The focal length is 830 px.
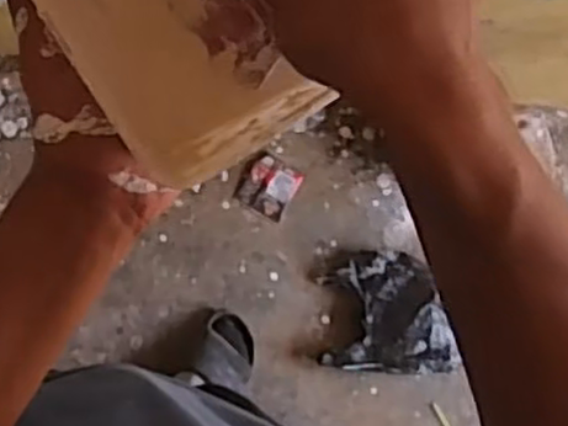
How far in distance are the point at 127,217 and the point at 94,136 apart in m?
0.04

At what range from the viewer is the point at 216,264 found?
1372mm

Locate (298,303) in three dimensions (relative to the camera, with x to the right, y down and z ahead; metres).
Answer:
(0.012, 0.141, 1.396)

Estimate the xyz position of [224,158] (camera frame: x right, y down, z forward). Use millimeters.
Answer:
(-27, -24, 361)

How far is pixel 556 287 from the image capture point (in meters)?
0.32

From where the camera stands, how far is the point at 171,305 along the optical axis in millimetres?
1355

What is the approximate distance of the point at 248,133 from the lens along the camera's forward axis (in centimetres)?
36.8

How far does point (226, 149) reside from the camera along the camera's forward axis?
0.36 meters

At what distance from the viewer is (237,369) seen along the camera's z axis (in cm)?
133.3

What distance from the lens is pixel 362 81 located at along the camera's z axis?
0.31m

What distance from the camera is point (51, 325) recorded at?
372 millimetres

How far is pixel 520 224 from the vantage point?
1.022ft

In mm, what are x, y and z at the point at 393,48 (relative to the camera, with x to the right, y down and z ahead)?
(36, -58, 300)
